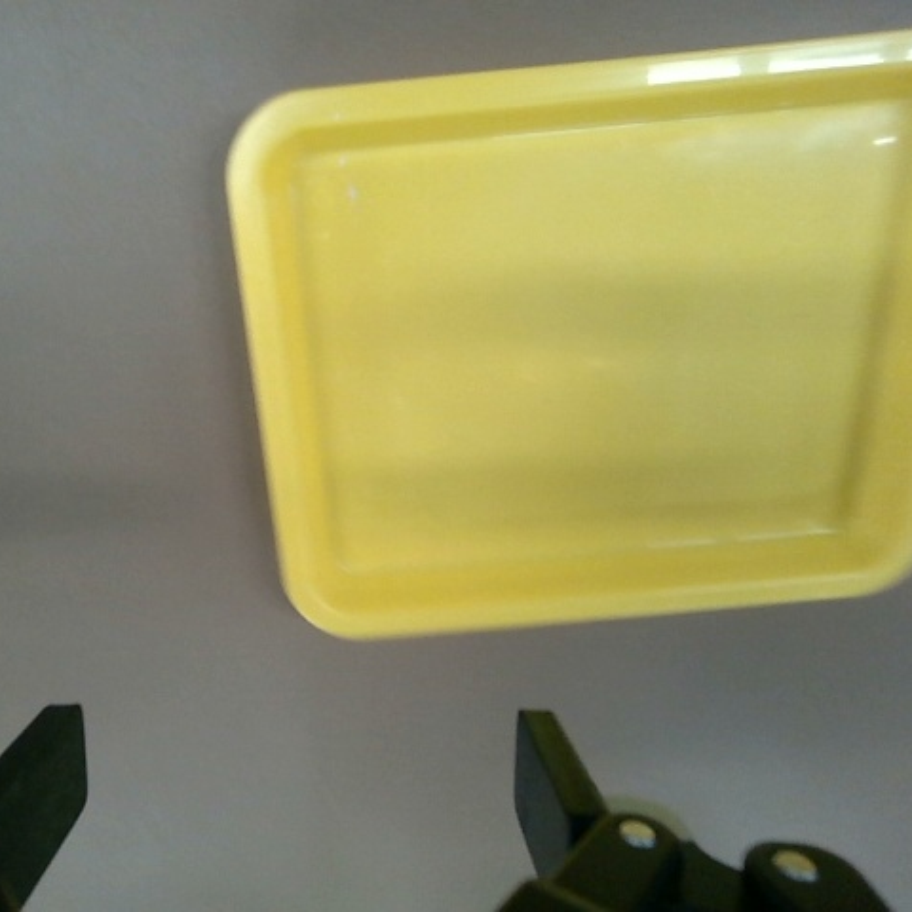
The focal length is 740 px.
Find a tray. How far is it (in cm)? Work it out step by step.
Location: (580, 325)
Opposite edges: (588, 64), (642, 616)
Size in the image = √((642 - 588)² + (616 - 64)²) = 555 px
Real size ≈ 26.9 cm
Depth = focal length × real size / size in the image = 740 × 26.9 / 555 = 35.9 cm
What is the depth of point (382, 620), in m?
0.391
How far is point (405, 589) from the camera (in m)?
0.401
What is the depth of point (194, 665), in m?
0.432
